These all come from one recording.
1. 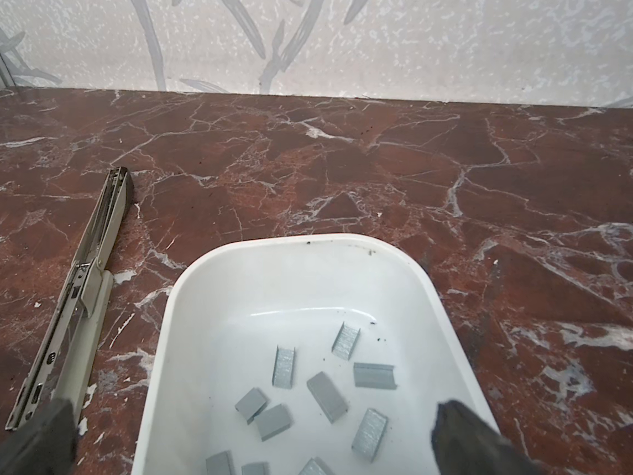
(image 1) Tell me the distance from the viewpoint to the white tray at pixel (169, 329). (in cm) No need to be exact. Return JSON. {"estimate_cm": 22}
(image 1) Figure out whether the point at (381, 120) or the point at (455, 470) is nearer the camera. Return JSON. {"estimate": "point at (455, 470)"}
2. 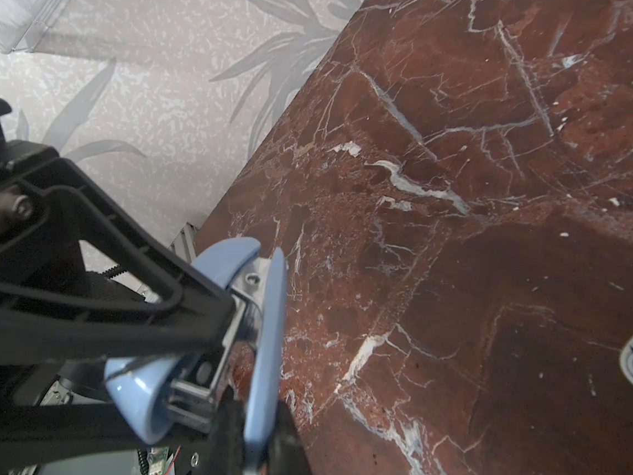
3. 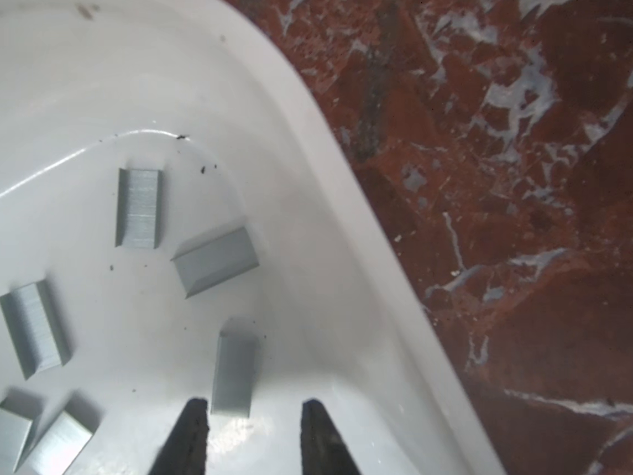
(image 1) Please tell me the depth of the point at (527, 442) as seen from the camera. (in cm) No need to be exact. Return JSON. {"estimate_cm": 25}
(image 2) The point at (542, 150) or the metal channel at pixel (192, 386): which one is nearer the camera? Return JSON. {"estimate": "metal channel at pixel (192, 386)"}
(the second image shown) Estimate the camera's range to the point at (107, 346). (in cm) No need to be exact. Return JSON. {"estimate_cm": 7}
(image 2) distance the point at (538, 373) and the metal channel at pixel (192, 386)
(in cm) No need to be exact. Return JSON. {"estimate_cm": 18}
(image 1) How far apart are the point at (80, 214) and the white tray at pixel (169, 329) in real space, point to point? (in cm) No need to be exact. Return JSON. {"estimate_cm": 26}
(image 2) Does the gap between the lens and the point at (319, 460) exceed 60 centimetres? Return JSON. {"estimate": false}
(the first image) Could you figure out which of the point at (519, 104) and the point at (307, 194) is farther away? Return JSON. {"estimate": "point at (519, 104)"}
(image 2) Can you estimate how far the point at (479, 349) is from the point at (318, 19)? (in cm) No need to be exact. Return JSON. {"estimate_cm": 56}
